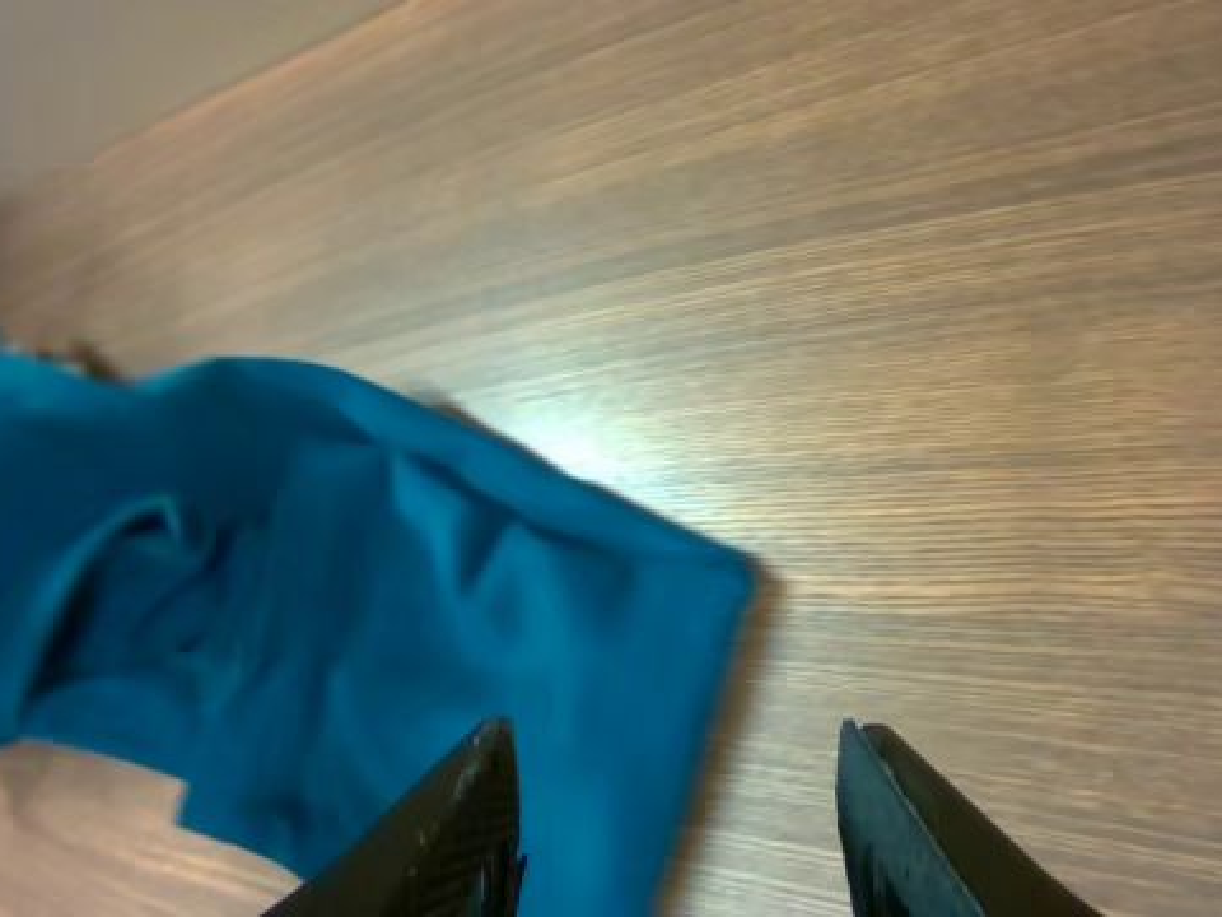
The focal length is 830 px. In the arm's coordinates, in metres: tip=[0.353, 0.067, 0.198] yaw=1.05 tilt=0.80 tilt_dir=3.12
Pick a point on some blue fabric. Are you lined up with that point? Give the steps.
Blue fabric: pixel (243, 574)
Spot straight below the gripper: (976, 705)
Error right in the image ≈ -0.388 m
Error up in the image ≈ 0.061 m
Image right, in the arm's axes = (cos(yaw), sin(yaw)) = (cos(1.05), sin(1.05)) = (0.498, 0.867)
Image up, in the arm's axes = (-sin(yaw), cos(yaw)) = (-0.867, 0.498)
Move = error right · image right + error up · image up = -0.388 · (0.498, 0.867) + 0.061 · (-0.867, 0.498) = (-0.246, -0.306) m
Goal = tip + move = (0.353, 0.067) + (-0.246, -0.306) = (0.107, -0.239) m
Length of the move = √((-0.246)² + (-0.306)²) = 0.393 m
Lined up (within 0.02 m)? 0.393 ≥ 0.02, so no
